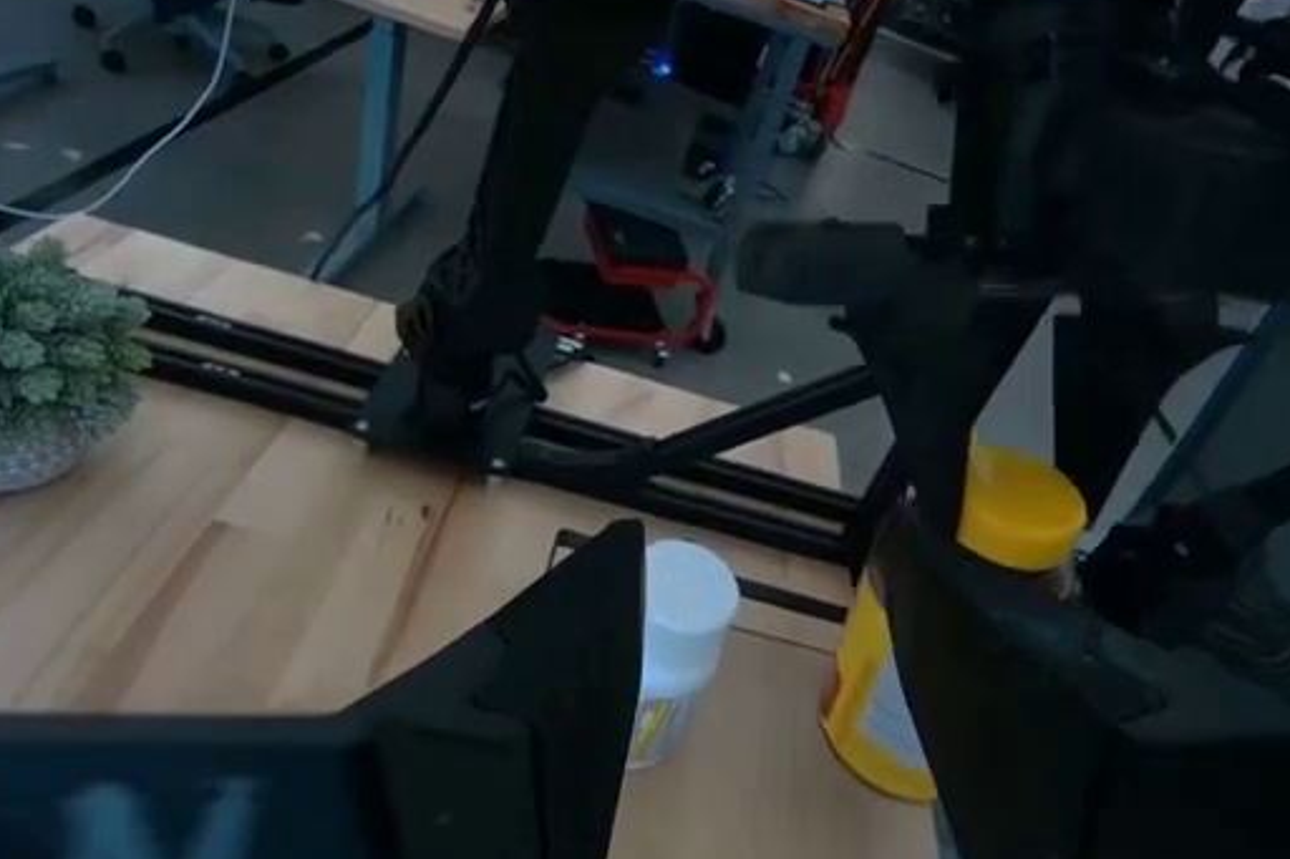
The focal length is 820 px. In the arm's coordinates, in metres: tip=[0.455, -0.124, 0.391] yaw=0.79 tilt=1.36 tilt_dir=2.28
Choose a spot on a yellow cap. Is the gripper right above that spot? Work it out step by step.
Yellow cap: pixel (1021, 510)
Going straight down, the gripper lands: below the image
Error right in the image ≈ 0.115 m
Error up in the image ≈ 0.120 m
Image right, in the arm's axes = (cos(yaw), sin(yaw)) = (cos(0.79), sin(0.79)) = (0.704, 0.710)
Image up, in the arm's axes = (-sin(yaw), cos(yaw)) = (-0.710, 0.704)
Move = error right × image right + error up × image up = 0.115 × (0.704, 0.710) + 0.120 × (-0.710, 0.704) = (-0.004, 0.166) m
Target = tip + move = (0.455, -0.124) + (-0.004, 0.166) = (0.451, 0.042) m
Length of the move = √((-0.004)² + 0.166²) = 0.166 m
Lined up (within 0.02 m)? 0.166 ≥ 0.02, so no
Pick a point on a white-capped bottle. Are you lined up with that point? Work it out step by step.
White-capped bottle: pixel (676, 643)
Going straight down, the gripper lands: below the image
Error right in the image ≈ 0.032 m
Error up in the image ≈ 0.123 m
Image right, in the arm's axes = (cos(yaw), sin(yaw)) = (cos(0.79), sin(0.79)) = (0.704, 0.710)
Image up, in the arm's axes = (-sin(yaw), cos(yaw)) = (-0.710, 0.704)
Move = error right × image right + error up × image up = 0.032 × (0.704, 0.710) + 0.123 × (-0.710, 0.704) = (-0.065, 0.109) m
Target = tip + move = (0.455, -0.124) + (-0.065, 0.109) = (0.390, -0.015) m
Length of the move = √((-0.065)² + 0.109²) = 0.127 m
Lined up (within 0.02 m)? 0.127 ≥ 0.02, so no
